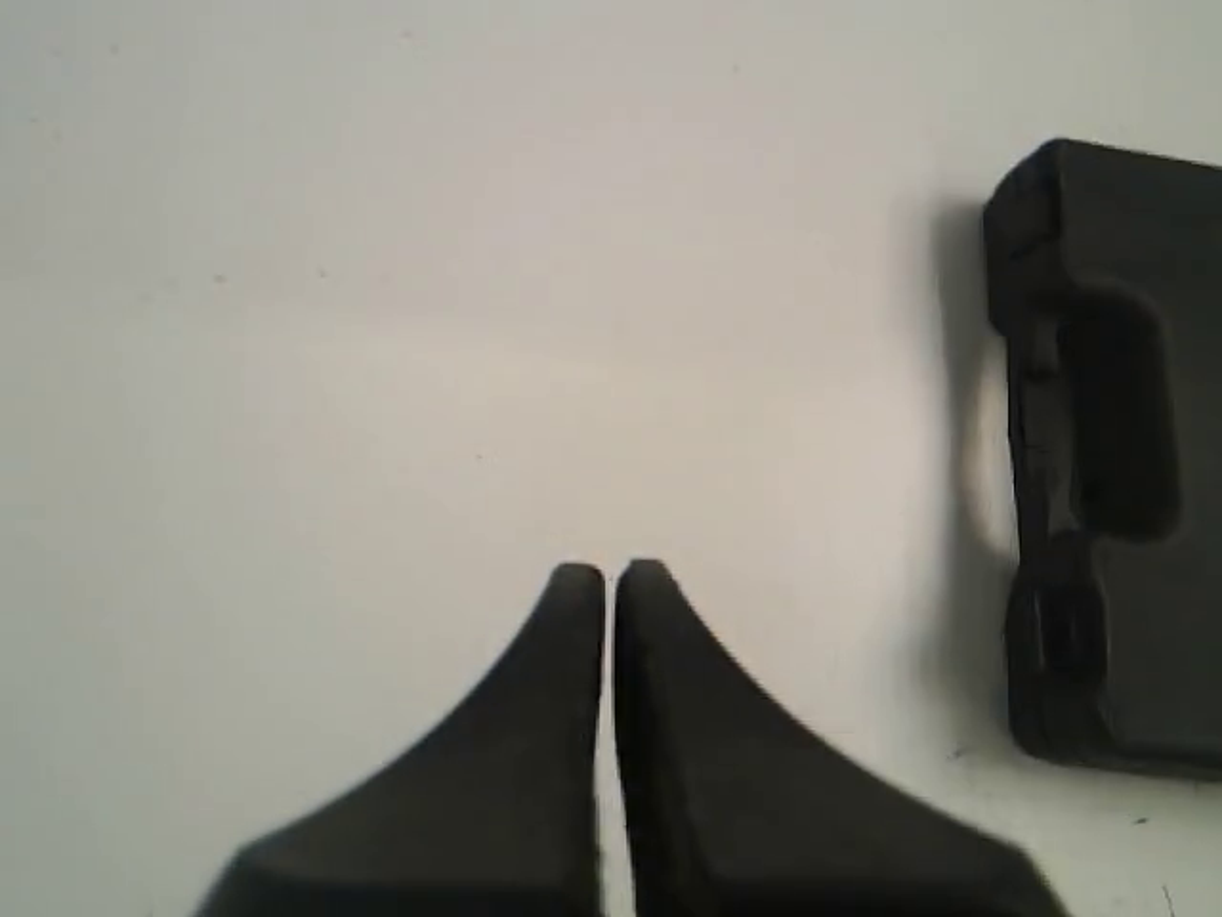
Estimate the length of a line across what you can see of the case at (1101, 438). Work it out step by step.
Real size ≈ 26.1 cm
Endpoints: (1101, 146), (1101, 768)
Apparent size = 768 - 146 = 622 px
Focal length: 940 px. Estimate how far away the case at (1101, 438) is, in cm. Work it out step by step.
Distance from the camera = focal length · real size / apparent size = 940 · 26.1 / 622 = 39.4 cm
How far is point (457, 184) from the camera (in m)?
0.437
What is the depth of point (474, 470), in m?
0.391
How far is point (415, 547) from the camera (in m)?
0.378
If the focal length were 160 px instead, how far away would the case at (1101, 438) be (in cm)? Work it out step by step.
Distance from the camera = focal length · real size / apparent size = 160 · 26.1 / 622 = 6.7 cm
